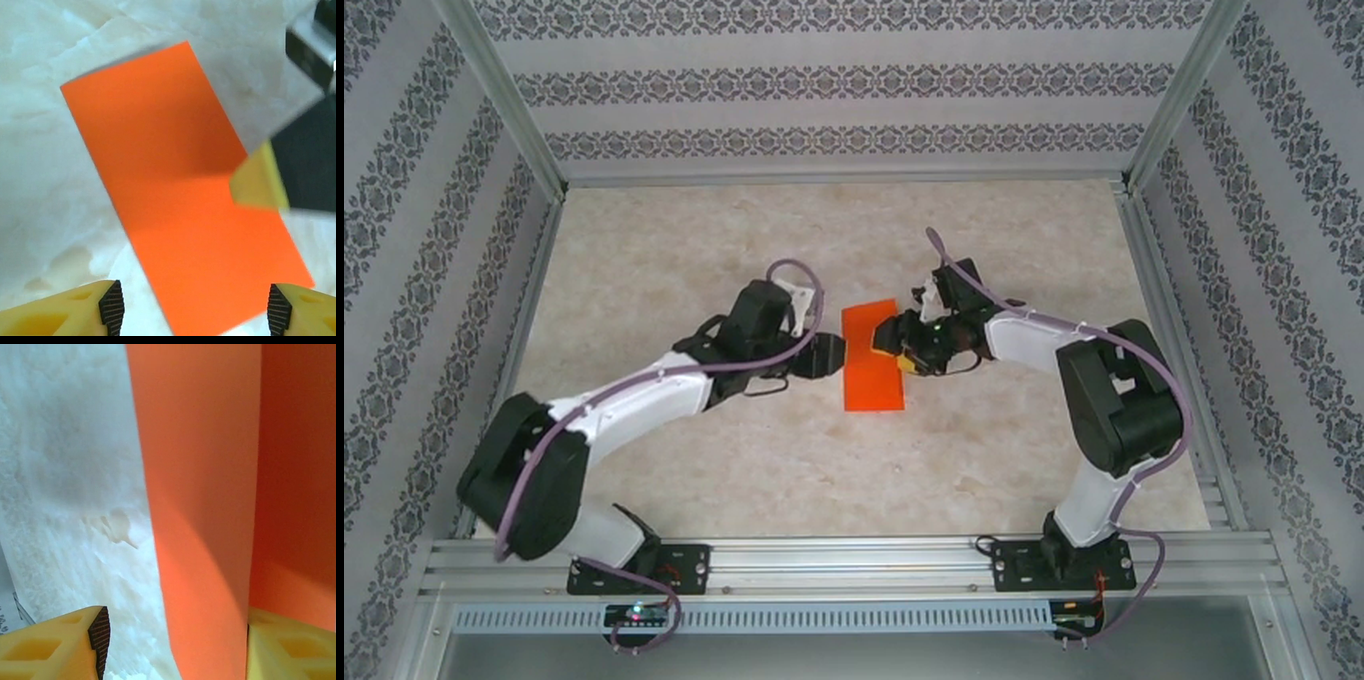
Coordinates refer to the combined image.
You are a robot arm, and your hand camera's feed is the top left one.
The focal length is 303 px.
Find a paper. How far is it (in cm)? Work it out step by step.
Pixel: (183, 222)
Edges: (121, 63), (249, 319)
Span in the image = √((249 - 121)² + (319 - 63)²) = 286 px
True span ≈ 19.9 cm
Depth = focal length × true span / span in the image = 303 × 19.9 / 286 = 21.1 cm
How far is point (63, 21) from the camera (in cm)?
22.2
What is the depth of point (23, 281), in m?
0.170
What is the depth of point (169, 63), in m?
0.221
